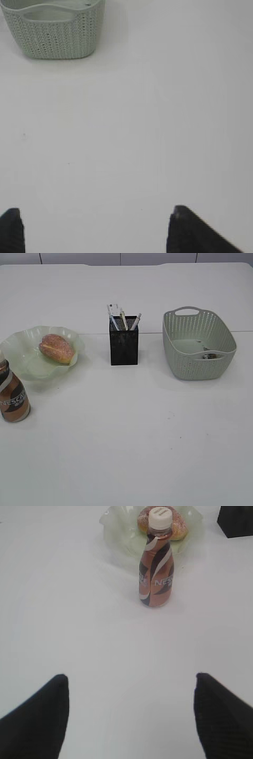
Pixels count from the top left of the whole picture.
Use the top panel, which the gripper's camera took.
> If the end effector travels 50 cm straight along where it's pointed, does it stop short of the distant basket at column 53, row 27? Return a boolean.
false
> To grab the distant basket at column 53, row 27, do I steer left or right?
left
